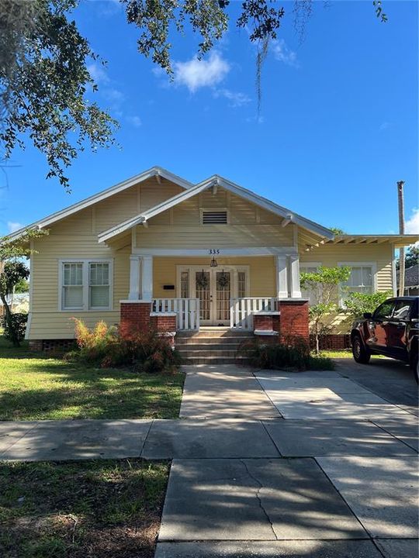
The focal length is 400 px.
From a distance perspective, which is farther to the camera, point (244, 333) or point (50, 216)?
point (50, 216)

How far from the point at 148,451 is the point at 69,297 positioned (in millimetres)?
11234

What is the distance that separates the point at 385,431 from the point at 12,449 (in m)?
4.70

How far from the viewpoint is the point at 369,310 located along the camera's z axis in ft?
47.4

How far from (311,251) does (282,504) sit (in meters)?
12.9

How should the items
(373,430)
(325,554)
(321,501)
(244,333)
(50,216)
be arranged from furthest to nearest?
(50,216) > (244,333) > (373,430) > (321,501) > (325,554)

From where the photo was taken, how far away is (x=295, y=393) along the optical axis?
7641mm

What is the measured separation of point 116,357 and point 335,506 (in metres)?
7.84

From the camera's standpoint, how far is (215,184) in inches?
482

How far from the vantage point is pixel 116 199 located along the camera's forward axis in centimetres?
1512

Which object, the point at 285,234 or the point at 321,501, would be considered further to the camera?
the point at 285,234

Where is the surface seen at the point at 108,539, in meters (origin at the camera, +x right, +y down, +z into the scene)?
(-0.73, 1.89, 2.93)

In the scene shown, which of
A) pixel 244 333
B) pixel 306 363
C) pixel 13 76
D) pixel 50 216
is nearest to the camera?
pixel 13 76

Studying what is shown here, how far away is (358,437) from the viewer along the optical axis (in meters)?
5.17

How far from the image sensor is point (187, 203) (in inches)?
504

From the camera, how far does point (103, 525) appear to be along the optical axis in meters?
3.09

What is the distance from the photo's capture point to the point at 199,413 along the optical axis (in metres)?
6.20

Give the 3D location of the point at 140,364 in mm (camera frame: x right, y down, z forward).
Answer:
(-1693, 2114, 9961)

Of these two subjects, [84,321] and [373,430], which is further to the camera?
[84,321]

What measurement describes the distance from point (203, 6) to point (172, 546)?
21.7 ft

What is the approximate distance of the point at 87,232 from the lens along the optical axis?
48.9 feet

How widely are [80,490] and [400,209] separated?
965 inches

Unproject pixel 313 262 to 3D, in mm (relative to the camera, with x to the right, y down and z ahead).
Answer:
(4001, -640, 15492)
